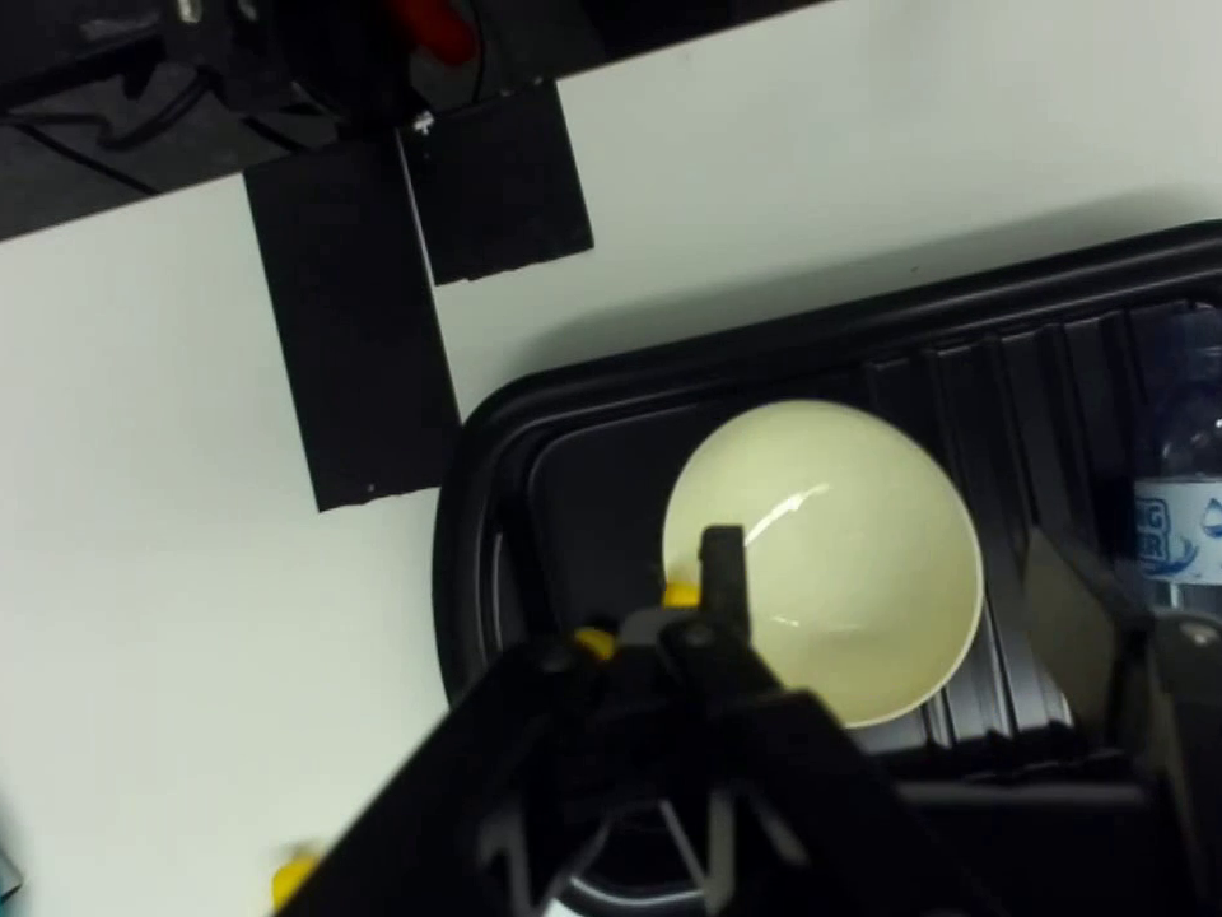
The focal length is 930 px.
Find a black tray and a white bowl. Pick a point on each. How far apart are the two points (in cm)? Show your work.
Black tray: pixel (992, 361), depth ≈ 25.5 cm
White bowl: pixel (805, 473), depth ≈ 24.2 cm
Offset in the image plane ≈ 6.1 cm
Depth offset = 25.5 − 24.2 = 1.3 cm
Straight-line distance = √(offset in the image plane² + depth offset²) = √(6.1² + 1.3²) = 6.2 cm
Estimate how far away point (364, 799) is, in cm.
28.8
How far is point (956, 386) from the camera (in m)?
0.256
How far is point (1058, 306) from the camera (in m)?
0.233
